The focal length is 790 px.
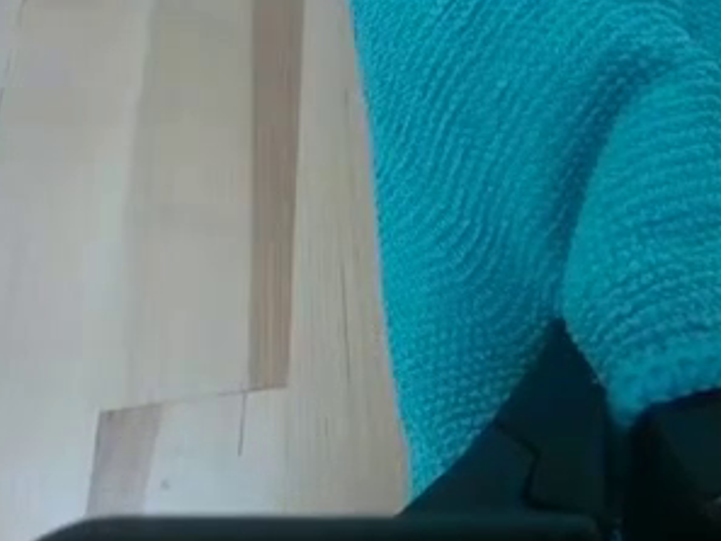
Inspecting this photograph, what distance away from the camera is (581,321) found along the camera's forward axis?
0.091 m

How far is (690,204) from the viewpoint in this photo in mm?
88

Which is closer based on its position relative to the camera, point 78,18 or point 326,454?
point 326,454

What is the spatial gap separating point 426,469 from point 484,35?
6.0 cm

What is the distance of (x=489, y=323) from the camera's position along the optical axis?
10.4 cm

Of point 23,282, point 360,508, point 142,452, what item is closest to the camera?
point 360,508

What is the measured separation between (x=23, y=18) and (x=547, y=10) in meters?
0.142

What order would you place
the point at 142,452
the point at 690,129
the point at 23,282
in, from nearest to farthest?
the point at 690,129, the point at 142,452, the point at 23,282

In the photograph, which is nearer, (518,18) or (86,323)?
(518,18)

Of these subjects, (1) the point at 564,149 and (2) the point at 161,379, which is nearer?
(1) the point at 564,149

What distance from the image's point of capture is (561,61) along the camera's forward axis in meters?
0.102

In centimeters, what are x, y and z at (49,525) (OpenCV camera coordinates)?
(-5.2, 4.4, 15.2)

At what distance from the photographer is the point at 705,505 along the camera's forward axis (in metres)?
0.058

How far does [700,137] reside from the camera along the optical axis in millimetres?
92

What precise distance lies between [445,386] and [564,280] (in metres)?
0.022

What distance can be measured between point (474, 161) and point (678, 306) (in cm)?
3.6

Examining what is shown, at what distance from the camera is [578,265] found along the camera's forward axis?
94 millimetres

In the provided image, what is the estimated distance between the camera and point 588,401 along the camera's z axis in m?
0.078

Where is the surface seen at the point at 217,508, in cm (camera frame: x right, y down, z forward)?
(-2.2, 3.7, 13.4)

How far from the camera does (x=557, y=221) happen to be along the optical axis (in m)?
0.101

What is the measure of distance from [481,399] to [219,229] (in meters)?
0.066

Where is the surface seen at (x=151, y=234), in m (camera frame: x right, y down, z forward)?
(-0.038, -0.007, 0.157)
